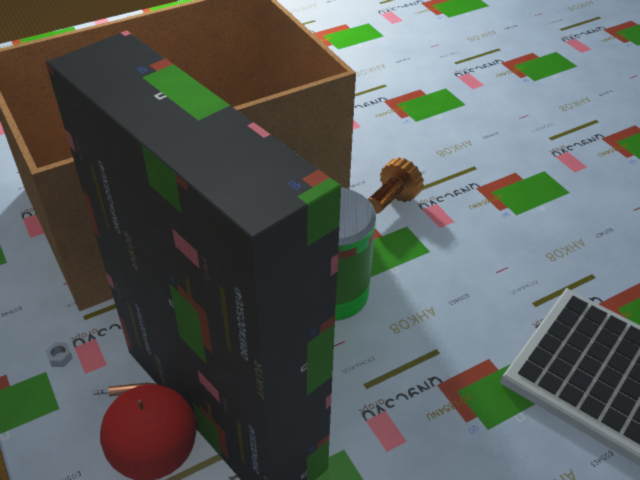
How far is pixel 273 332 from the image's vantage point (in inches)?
16.06

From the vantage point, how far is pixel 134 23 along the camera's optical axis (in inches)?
29.65

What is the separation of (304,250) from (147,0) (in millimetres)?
2677

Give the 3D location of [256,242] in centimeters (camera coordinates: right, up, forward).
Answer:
(-3.0, -0.1, 35.0)

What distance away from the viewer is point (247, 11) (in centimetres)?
81.3

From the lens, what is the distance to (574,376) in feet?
2.079

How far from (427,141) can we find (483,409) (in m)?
0.371

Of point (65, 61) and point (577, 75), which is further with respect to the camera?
point (577, 75)

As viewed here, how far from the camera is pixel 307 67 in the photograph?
759mm

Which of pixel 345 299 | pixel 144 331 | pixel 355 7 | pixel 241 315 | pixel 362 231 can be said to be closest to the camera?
pixel 241 315

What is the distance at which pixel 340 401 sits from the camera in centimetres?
63.2

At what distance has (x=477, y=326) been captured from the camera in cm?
69.2

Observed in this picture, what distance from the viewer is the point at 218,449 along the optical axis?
1.926 ft

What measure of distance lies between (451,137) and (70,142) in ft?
1.717

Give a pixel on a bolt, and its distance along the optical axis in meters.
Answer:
(397, 184), 0.784 meters

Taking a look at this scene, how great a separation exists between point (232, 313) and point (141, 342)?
224 millimetres

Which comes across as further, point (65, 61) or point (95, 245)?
point (95, 245)

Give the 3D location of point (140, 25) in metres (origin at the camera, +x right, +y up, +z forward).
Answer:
(-0.185, 0.221, 0.758)
